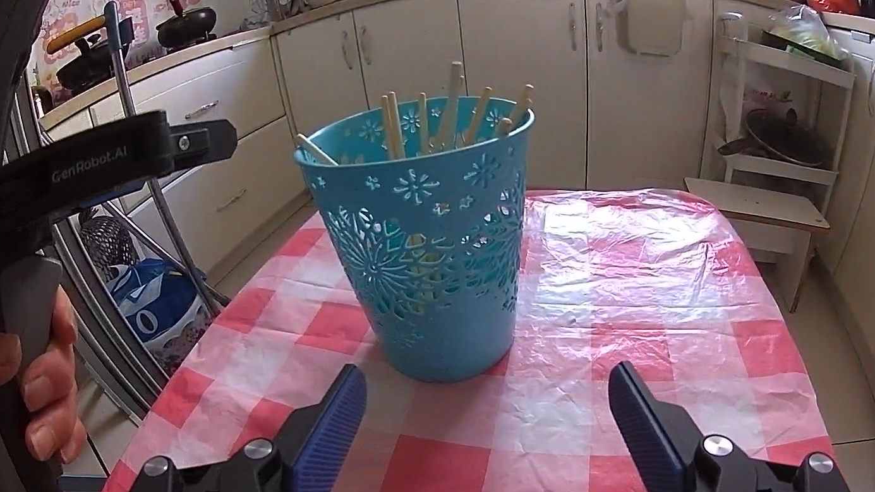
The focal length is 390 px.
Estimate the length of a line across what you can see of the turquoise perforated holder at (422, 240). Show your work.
Actual span ≈ 18.8 cm
Edge pixels: (401, 101), (511, 346)
Span in the image = √((511 − 401)² + (346 − 101)²) = 269 px
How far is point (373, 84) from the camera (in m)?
1.175
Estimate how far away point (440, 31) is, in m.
1.019
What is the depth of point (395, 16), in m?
1.011
